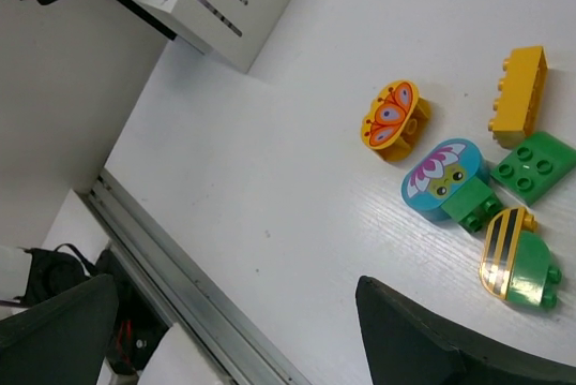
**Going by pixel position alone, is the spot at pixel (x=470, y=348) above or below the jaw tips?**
Below.

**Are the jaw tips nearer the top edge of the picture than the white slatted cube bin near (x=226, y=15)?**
No.

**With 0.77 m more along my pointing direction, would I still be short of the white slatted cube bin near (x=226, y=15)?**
No.

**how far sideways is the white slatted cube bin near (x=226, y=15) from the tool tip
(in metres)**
left 0.025

